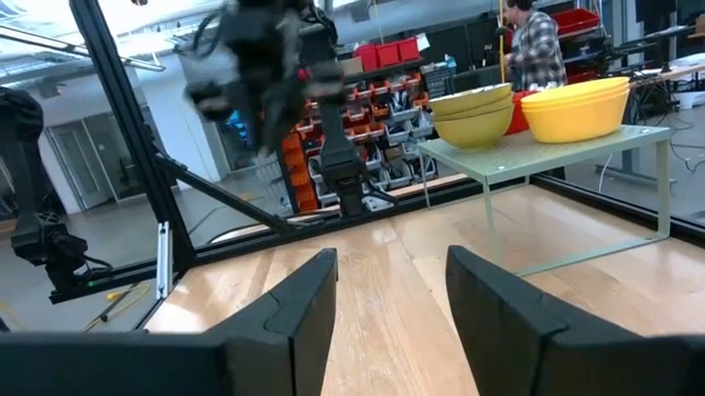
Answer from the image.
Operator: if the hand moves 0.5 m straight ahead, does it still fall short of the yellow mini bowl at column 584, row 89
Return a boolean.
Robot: False
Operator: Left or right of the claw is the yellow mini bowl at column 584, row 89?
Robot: Right
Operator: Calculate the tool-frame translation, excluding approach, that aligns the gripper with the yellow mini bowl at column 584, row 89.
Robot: 250 mm to the right and 32 mm up
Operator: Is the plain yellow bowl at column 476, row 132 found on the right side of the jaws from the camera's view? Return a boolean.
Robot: True
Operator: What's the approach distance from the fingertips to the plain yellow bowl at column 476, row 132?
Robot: 391 mm
